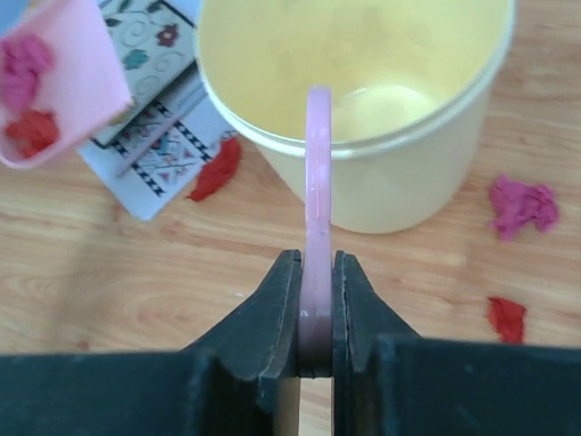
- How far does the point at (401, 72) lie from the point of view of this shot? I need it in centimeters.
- about 56.2 centimeters
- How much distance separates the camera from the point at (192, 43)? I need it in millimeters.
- about 681 millimeters
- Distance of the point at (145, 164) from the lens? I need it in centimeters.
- about 65.1 centimeters
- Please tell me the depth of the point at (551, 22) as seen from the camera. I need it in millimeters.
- about 566 millimeters
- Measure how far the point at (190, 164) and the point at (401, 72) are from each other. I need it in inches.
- about 11.2 inches
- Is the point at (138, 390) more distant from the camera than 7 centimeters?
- no
